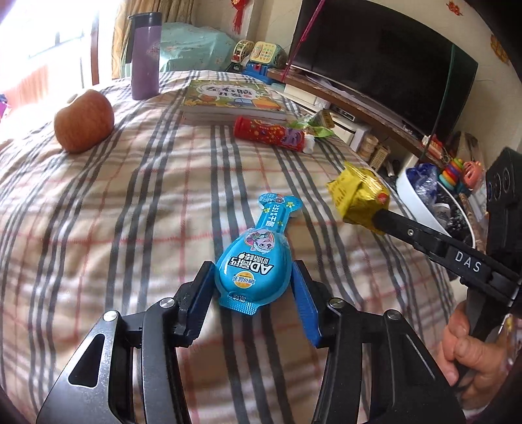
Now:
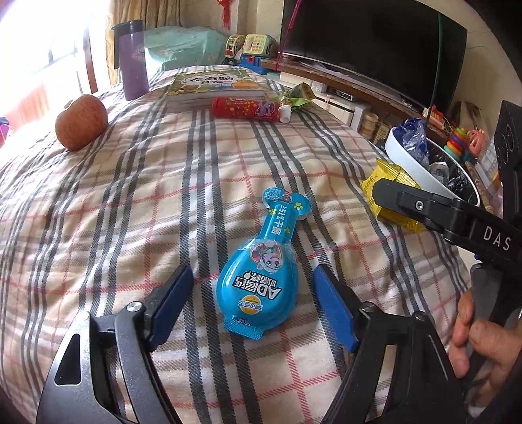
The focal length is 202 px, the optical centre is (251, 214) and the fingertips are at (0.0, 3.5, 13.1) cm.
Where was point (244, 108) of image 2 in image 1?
[269, 134]
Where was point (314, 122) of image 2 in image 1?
[335, 155]
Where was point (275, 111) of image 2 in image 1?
[301, 142]
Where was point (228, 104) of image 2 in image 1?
[253, 126]
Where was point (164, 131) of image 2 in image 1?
[180, 148]
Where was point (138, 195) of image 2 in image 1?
[159, 234]
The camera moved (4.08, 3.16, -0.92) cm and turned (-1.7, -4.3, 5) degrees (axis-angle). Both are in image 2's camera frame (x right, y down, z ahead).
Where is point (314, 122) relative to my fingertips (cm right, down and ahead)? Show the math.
Same point in image 1: (335, 155)
Lens distortion: significant, but it mostly cancels in the depth
With the camera's turn undone = (335, 155) rotated by (1.7, 4.3, -5) degrees = (348, 138)
Disparity in x = 348 - 314 = 34 px
Pixels from centre = 348 - 251 = 97 px
Depth = (focal length * move right - pixels from centre * move ahead) / disparity = (202 * 4.08 - 97 * (-0.92)) / 34 = (824.16 - (-89.24)) / 34 = 913.4 / 34 = 26.9 cm
Right of the camera: about 9.4 cm
Down from the camera: about -13.8 cm
From the fingertips = (right, down, depth) - fingertips = (9.4, -13.8, 26.9) - (0.0, 3.5, 13.1) = (9.4, -17.3, 13.8) cm
Between the fingers? no
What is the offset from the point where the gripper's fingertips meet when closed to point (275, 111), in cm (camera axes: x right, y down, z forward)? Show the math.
Same point in image 1: (301, 142)
Lens distortion: significant, but it mostly cancels in the depth
With the camera's turn undone = (301, 142) rotated by (1.7, 4.3, -5) degrees = (311, 129)
Disparity in x = 311 - 275 = 36 px
Pixels from centre = 311 - 251 = 60 px
Depth = (focal length * move right - pixels from centre * move ahead) / disparity = (202 * 4.08 - 60 * (-0.92)) / 36 = (824.16 - (-55.2)) / 36 = 879.36 / 36 = 24.4 cm
Right of the camera: about 3.3 cm
Down from the camera: about -13.7 cm
From the fingertips = (right, down, depth) - fingertips = (3.3, -13.7, 24.4) - (0.0, 3.5, 13.1) = (3.3, -17.2, 11.3) cm
Between the fingers? no
